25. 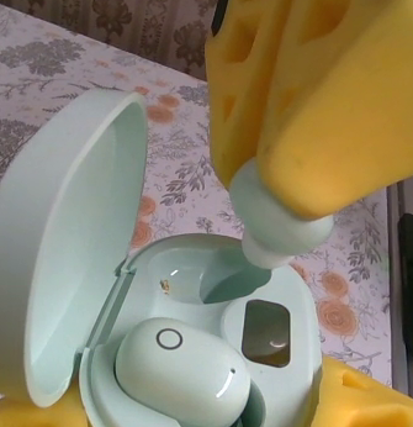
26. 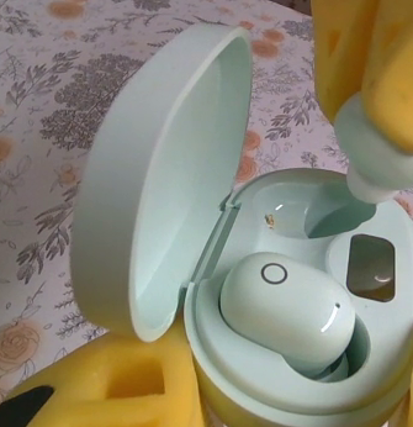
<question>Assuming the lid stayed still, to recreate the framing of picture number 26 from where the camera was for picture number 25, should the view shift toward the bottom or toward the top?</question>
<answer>Toward the bottom</answer>
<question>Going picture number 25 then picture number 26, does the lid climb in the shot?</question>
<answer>Yes</answer>
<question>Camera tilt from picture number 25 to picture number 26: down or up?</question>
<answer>Down</answer>
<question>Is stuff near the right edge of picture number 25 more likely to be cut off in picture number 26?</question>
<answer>Yes</answer>
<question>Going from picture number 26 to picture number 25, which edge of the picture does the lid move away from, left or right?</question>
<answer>Right</answer>
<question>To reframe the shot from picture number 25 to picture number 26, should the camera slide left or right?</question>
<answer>Left</answer>
